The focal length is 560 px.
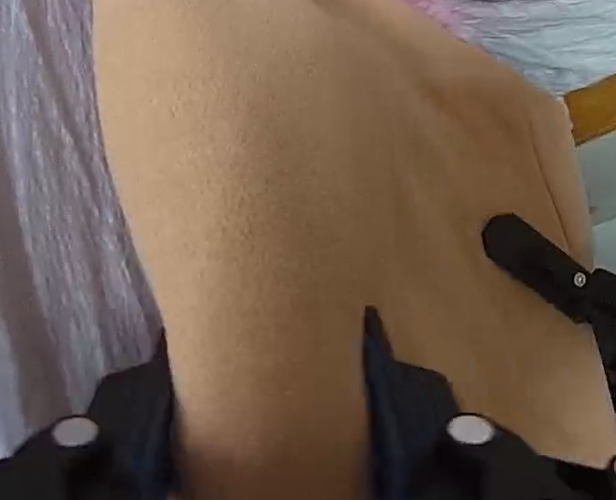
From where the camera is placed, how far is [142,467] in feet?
0.252

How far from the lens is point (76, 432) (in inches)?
3.08

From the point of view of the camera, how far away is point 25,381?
103 mm

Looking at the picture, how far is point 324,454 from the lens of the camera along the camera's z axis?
0.098 meters

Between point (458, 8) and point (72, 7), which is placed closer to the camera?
point (72, 7)

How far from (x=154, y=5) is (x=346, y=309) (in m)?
0.082

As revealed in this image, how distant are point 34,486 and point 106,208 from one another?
7.8 centimetres

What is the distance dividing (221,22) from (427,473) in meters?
0.104

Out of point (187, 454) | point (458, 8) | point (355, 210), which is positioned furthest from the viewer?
point (458, 8)

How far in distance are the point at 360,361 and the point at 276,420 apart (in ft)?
0.071

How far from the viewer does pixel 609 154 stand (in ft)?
5.461

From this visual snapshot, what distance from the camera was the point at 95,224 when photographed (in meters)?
0.126

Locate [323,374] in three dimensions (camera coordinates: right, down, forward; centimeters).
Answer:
(0.3, 2.3, 10.4)

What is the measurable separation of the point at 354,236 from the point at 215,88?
0.145 ft

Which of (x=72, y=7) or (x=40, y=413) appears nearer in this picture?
(x=40, y=413)

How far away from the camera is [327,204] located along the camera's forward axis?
121 millimetres

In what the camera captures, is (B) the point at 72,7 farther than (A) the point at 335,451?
Yes

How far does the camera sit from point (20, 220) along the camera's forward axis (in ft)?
0.367

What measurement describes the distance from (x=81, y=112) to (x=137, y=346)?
6.0 cm

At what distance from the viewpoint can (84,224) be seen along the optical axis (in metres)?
0.124

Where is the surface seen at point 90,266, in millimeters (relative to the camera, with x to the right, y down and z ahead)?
(-49, 4, 122)

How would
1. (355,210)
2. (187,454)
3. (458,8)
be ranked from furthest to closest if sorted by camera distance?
(458,8), (355,210), (187,454)

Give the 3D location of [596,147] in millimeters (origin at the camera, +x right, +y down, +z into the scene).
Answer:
(923, -302, 1612)
